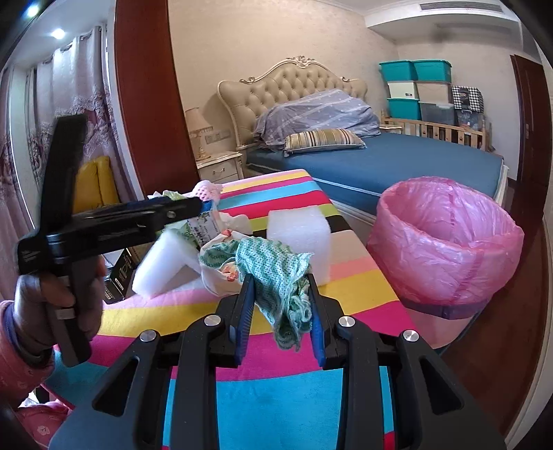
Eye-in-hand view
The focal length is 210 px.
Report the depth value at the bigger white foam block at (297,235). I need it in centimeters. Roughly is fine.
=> The camera is 16 centimeters from the bigger white foam block at (297,235).
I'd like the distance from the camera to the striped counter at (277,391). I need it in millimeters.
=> Maybe 116 millimeters.
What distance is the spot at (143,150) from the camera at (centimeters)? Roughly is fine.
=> That's 70 centimeters.
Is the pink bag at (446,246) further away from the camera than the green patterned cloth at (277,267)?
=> yes
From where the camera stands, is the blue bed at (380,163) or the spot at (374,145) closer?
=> Looks like the blue bed at (380,163).
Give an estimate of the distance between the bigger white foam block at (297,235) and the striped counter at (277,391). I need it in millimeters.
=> ~117 millimeters
